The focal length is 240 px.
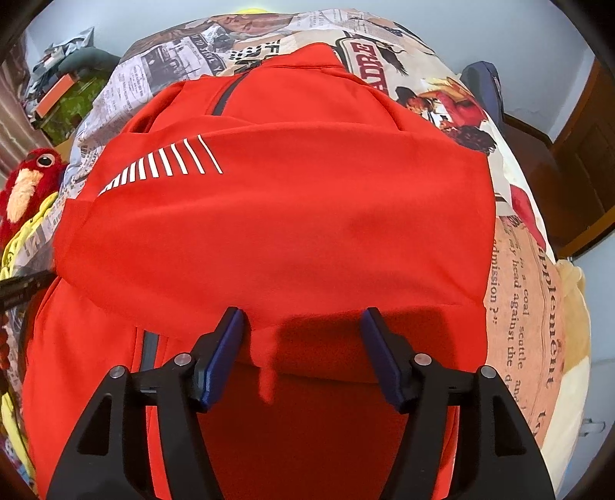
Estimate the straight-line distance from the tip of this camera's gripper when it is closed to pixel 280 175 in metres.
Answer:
0.086

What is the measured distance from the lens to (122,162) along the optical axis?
179mm

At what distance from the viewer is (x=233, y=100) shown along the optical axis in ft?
0.562

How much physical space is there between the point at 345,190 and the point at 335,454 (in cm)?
14.4

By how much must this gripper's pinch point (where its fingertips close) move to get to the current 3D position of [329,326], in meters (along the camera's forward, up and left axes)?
(-0.022, 0.002, -0.013)

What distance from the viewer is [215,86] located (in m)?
0.204

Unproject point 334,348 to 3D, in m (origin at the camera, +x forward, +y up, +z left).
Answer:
(0.104, -0.044, -0.016)

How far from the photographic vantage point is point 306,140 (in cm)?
14.3

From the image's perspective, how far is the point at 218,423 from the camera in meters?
0.092

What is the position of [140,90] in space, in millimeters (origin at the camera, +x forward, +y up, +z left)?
(263, 284, 279)

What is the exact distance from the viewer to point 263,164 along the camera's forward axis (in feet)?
0.471

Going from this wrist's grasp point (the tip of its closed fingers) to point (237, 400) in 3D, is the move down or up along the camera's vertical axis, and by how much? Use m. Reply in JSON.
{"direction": "down", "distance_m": 0.036}

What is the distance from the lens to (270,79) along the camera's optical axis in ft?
0.579

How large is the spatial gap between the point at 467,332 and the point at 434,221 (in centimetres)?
6.8

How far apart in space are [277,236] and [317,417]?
0.093m

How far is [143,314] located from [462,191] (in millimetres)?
221

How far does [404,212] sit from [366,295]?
0.174 feet

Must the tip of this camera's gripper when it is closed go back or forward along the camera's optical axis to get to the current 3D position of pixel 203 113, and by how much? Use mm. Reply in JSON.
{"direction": "forward", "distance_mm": 47}

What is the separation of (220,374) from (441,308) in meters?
0.111

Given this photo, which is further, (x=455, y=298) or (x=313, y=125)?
(x=313, y=125)

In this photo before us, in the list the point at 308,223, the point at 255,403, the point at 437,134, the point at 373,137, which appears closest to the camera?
the point at 255,403

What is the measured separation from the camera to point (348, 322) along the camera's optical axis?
0.108 m

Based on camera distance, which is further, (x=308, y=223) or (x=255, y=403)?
(x=308, y=223)

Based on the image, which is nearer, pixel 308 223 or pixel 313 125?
pixel 308 223

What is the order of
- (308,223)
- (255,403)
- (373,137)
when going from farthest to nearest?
(373,137), (308,223), (255,403)

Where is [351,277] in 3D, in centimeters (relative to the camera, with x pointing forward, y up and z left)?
(11.5, -1.1, -2.5)

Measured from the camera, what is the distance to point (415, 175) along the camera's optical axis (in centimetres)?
13.7
